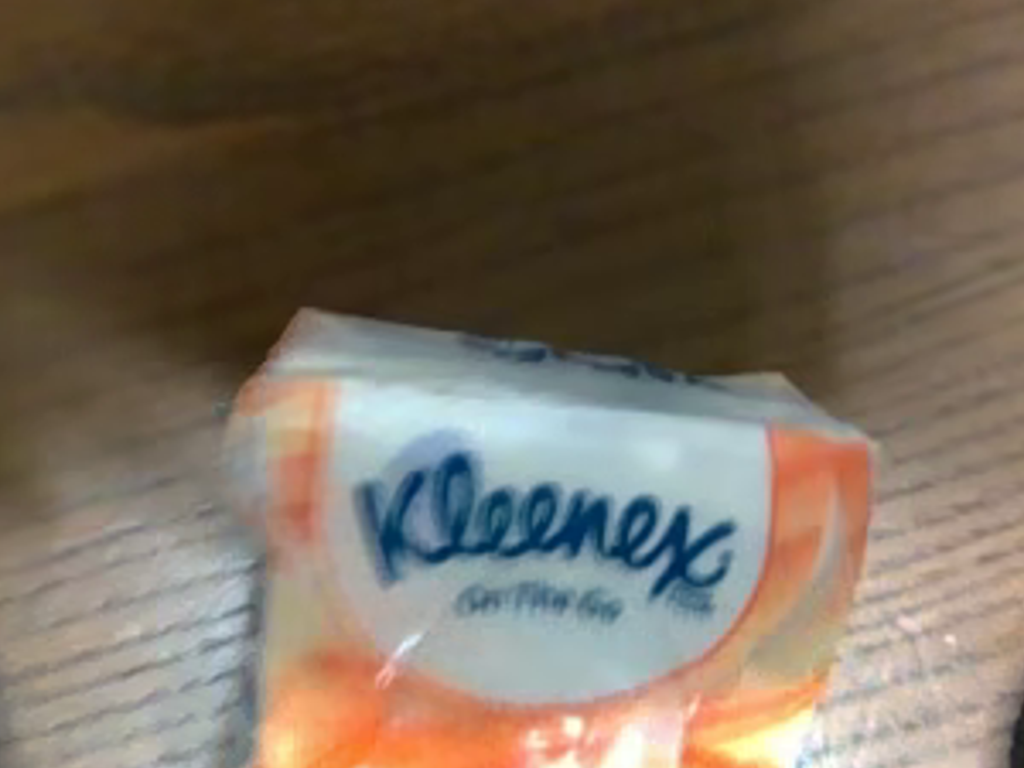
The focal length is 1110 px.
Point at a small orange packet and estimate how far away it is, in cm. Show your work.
Location: (564, 523)
Edge pixels: (263, 622), (839, 627)
Size in the image = sqrt((839 - 263)^2 + (627 - 622)^2) = 576 px
Physical size: about 4.6 cm
Distance = focal length * physical size / size in the image = 1110 * 4.6 / 576 = 8.9 cm
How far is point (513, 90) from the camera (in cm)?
10.6
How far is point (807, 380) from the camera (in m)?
0.116
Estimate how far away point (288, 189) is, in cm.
10.6
